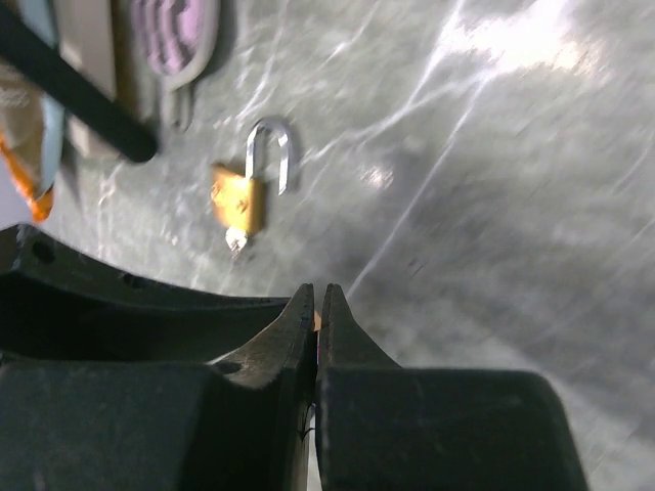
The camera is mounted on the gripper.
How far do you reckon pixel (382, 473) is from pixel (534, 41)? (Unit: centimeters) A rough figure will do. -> 12
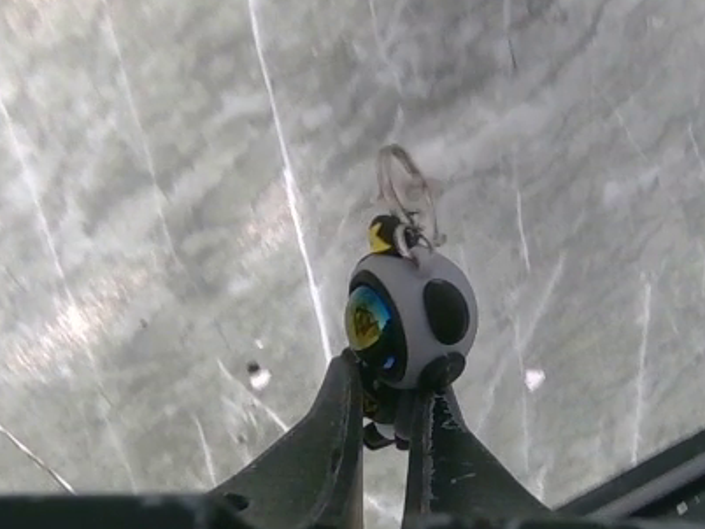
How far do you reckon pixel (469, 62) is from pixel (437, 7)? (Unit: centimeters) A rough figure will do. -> 2
